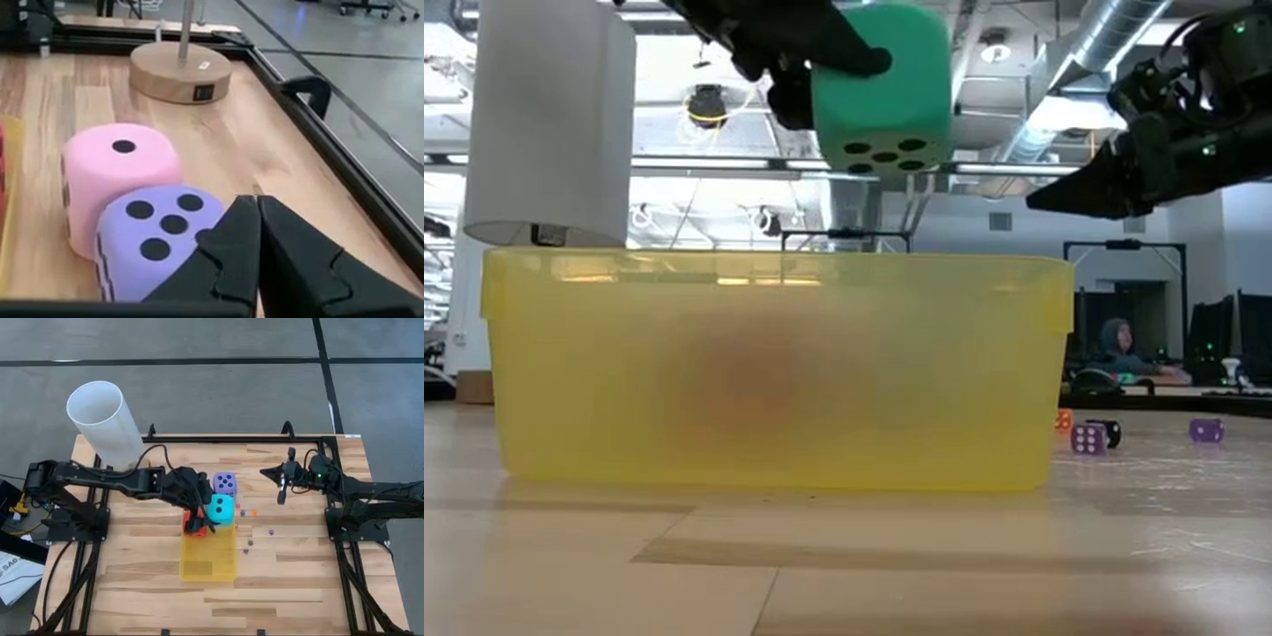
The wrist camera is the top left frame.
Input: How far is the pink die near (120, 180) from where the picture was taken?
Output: ~291 millimetres
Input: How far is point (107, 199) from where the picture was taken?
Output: ~290 millimetres
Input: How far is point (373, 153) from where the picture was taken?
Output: ~2223 millimetres
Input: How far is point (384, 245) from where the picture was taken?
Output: ~394 millimetres
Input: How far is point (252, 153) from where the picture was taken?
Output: ~489 millimetres
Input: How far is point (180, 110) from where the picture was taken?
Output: ~543 millimetres
